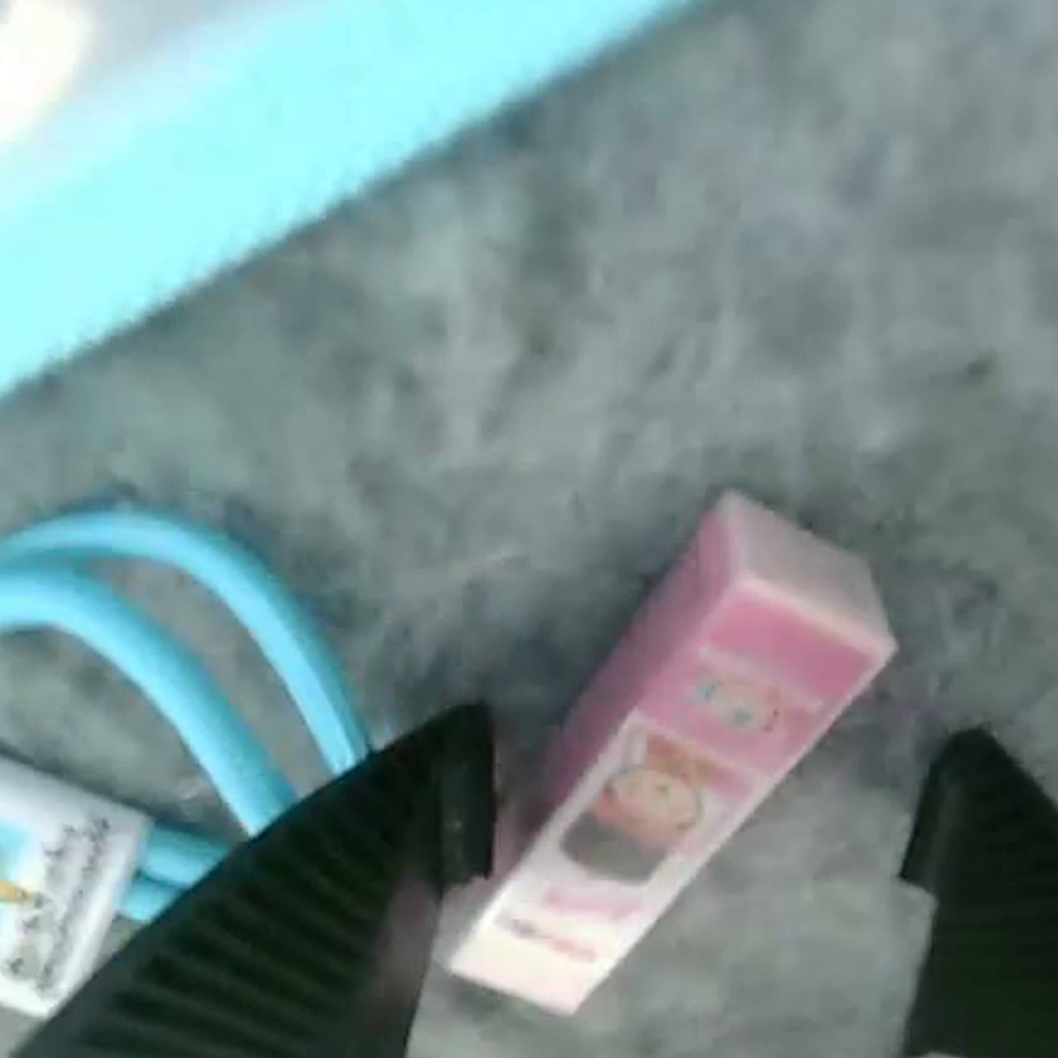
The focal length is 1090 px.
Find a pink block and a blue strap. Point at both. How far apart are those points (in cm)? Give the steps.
Pink block: at (699, 718), depth ≈ 10.2 cm
Blue strap: at (137, 643), depth ≈ 11.2 cm
Gap in the image plane ≈ 5.7 cm
Depth gap = 11.2 - 10.2 = 1.0 cm
Straight-line distance = sqrt(gap in the image plane^2 + depth gap^2) = sqrt(5.7^2 + 1.0^2) = 5.8 cm
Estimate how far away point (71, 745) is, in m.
0.131
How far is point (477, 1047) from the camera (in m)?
0.154
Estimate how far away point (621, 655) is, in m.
0.113
